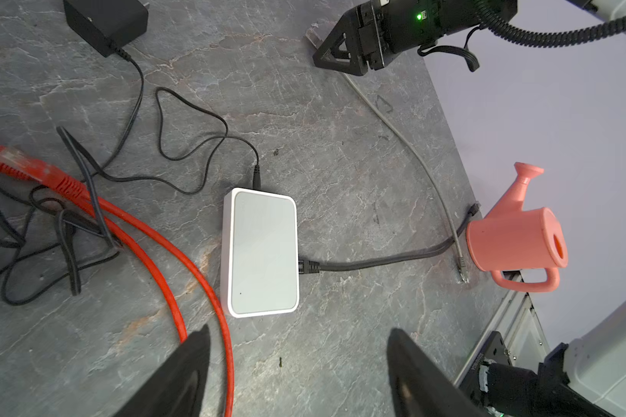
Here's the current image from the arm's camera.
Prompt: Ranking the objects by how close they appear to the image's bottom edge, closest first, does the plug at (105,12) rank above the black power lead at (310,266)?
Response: no

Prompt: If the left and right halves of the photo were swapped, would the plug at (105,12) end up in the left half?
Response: no

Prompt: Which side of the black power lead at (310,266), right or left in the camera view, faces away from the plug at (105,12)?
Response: right

